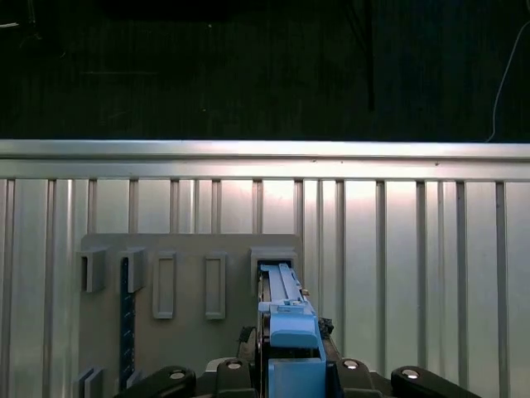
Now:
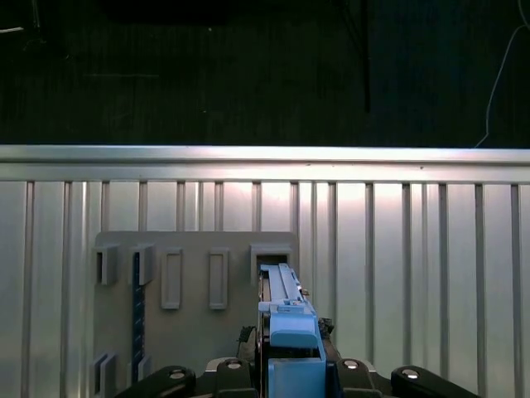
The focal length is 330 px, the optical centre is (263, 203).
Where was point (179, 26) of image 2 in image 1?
[178, 22]
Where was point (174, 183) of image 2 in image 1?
[167, 181]
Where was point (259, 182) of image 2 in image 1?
[260, 179]
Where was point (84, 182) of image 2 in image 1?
[69, 180]
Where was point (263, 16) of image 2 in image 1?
[264, 12]
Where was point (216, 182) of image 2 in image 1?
[213, 180]
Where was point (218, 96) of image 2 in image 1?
[218, 94]
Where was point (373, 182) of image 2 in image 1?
[384, 180]
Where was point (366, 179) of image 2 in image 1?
[377, 176]
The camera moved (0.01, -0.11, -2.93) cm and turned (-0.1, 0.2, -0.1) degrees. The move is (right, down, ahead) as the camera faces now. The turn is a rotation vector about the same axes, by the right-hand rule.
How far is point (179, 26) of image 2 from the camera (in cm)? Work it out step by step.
Match in image 1: (178, 22)
Lens distortion: small
Without the rotation = (178, 22) rotated by (0.1, -0.2, 0.1) degrees = (177, 21)
Shift in y = 21 − 26 = -5 px, too small to triangulate
Estimated depth ≈ 115.0 cm
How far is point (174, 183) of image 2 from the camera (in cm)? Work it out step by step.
Match in image 1: (167, 181)
Lens distortion: small
Without the rotation = (167, 181) rotated by (0.1, -0.2, 0.1) degrees = (166, 180)
Shift in x = 166 − 174 = -8 px, too small to triangulate
Estimated depth ≈ 34.3 cm
